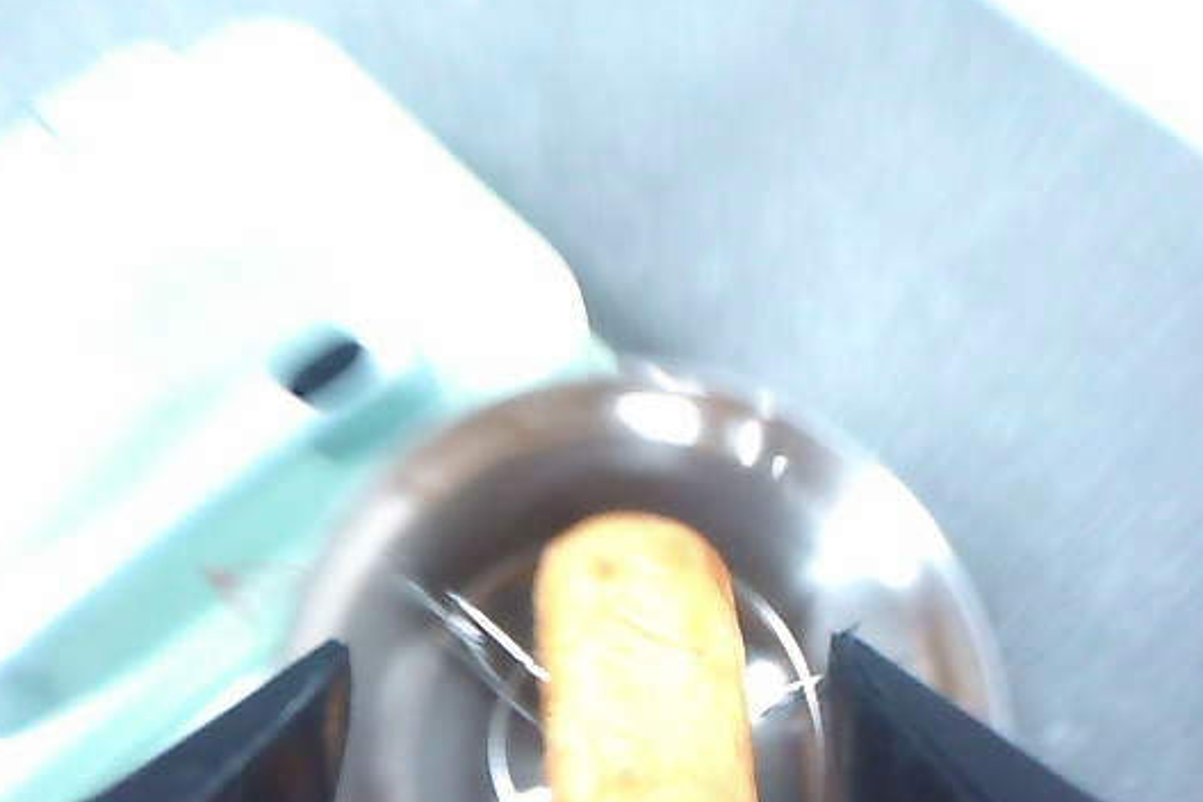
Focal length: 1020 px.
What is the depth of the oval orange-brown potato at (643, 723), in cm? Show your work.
Physical size ≈ 4.6 cm
Edges: (543, 731), (750, 716)
Size in the image = √((750 − 543)² + (731 − 716)²) = 208 px
Distance = focal length × physical size / size in the image = 1020 × 4.6 / 208 = 22.6 cm
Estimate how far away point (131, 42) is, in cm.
46.4
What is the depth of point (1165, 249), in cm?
44.3
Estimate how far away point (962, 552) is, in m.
0.38
